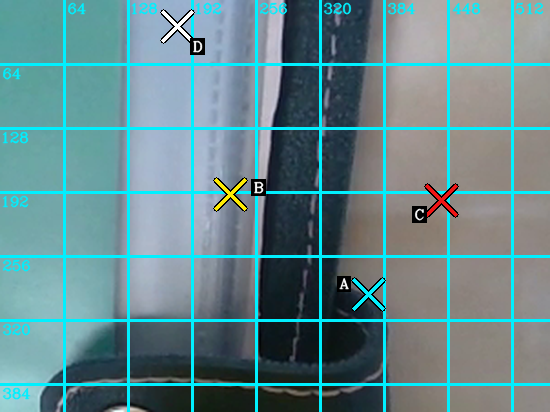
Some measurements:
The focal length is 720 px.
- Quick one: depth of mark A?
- 3.5 inches
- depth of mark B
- 3.2 inches
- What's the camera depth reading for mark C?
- 3.4 inches
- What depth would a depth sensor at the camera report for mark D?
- 3.1 inches
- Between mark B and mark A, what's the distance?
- 0.9 inches
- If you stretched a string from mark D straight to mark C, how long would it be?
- 1.4 inches
